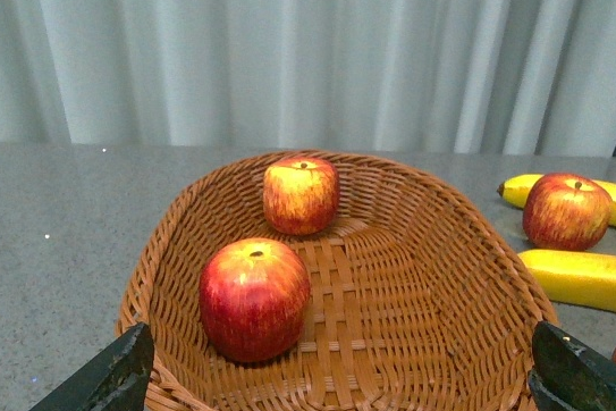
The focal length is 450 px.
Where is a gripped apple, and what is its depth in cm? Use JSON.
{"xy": [255, 279], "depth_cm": 25.7}
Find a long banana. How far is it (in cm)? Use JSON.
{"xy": [593, 279], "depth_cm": 34.2}
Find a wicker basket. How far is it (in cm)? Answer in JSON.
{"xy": [399, 392], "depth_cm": 26.0}
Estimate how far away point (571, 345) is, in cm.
8.7
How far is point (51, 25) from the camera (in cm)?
58.3
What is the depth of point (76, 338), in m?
0.313
